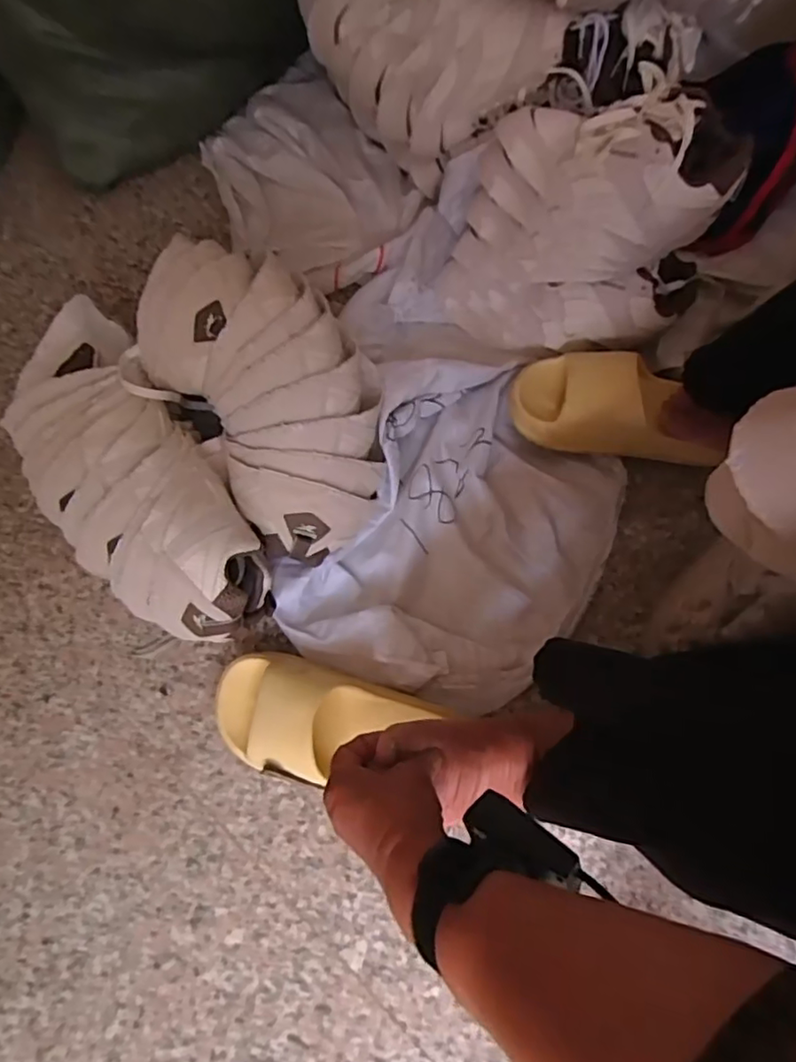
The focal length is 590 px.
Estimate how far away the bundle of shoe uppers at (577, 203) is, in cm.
60.9
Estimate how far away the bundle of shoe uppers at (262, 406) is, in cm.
60.2
